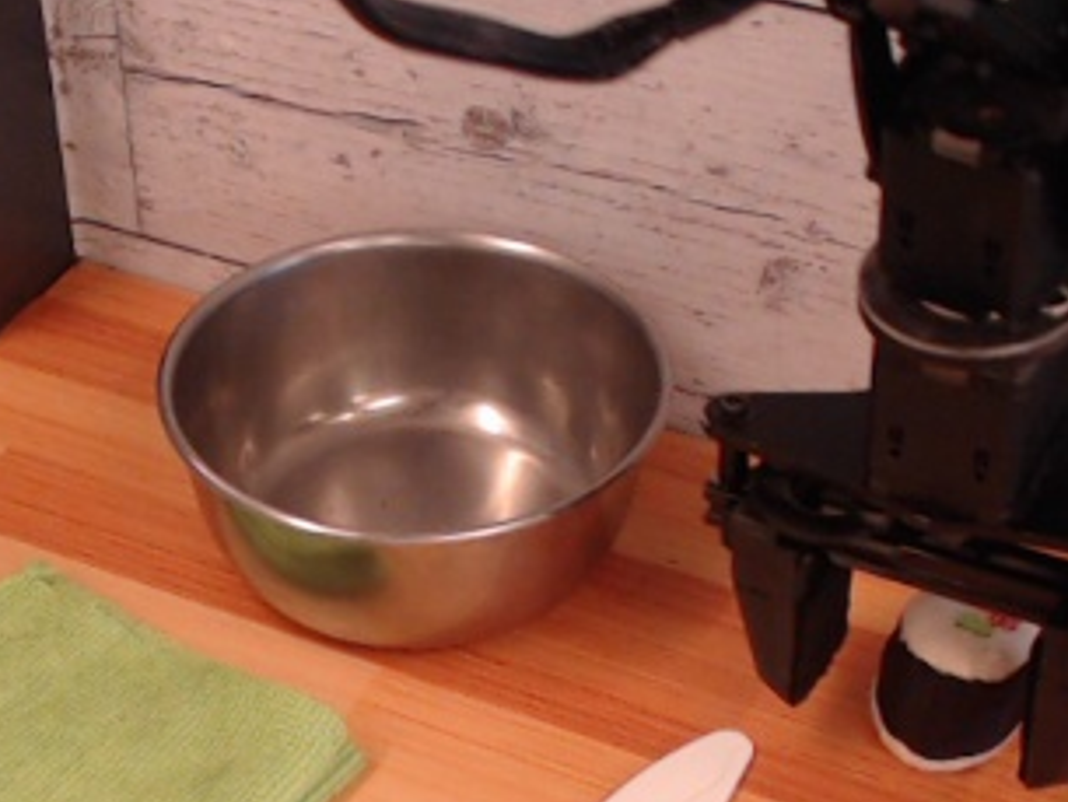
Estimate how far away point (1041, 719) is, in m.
0.416
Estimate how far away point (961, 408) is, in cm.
37.8
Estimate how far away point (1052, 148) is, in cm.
33.7
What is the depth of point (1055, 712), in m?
0.412
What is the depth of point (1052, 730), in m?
0.416
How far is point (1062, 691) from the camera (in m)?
0.407
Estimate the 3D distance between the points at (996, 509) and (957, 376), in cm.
2.9
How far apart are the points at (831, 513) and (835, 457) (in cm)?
1.8
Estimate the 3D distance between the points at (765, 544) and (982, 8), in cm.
14.5
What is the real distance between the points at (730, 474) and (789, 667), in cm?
4.4
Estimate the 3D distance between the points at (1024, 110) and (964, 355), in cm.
4.0
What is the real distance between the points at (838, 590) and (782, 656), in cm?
2.2
